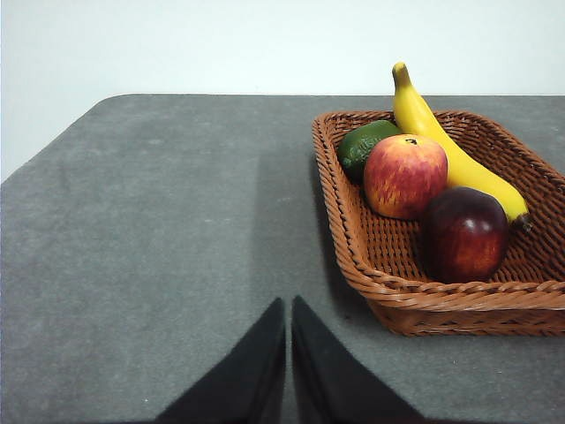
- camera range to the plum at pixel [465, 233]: 26.1 centimetres
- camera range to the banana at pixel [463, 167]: 36.2 centimetres
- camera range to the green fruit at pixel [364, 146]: 38.7 centimetres
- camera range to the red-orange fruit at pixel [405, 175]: 32.4 centimetres
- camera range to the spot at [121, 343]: 25.2 centimetres
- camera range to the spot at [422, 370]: 24.1 centimetres
